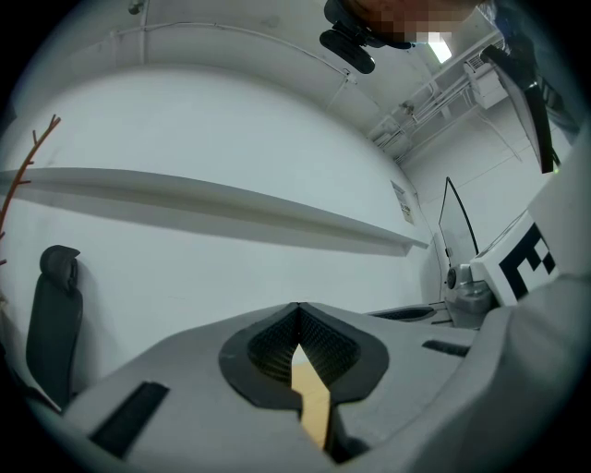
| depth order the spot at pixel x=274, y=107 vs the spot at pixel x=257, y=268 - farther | spot at pixel x=274, y=107 |
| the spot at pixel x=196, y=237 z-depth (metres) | 0.538 |
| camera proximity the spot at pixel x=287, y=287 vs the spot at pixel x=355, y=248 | spot at pixel x=287, y=287 |
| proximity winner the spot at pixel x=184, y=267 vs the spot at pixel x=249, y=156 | spot at pixel x=184, y=267 |
